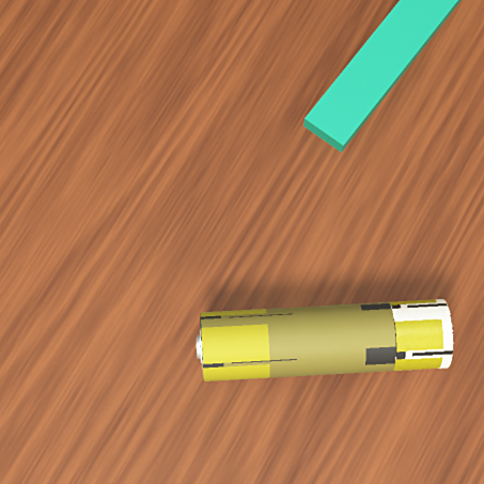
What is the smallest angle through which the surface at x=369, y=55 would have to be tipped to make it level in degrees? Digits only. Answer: 0
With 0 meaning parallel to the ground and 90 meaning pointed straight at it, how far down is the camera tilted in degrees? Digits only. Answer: 73
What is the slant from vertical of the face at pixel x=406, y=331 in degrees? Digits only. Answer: 85
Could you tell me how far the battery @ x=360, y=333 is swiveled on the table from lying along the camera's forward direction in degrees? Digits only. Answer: 86
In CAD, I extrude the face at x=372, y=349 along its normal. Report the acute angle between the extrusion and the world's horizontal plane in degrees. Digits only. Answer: 58
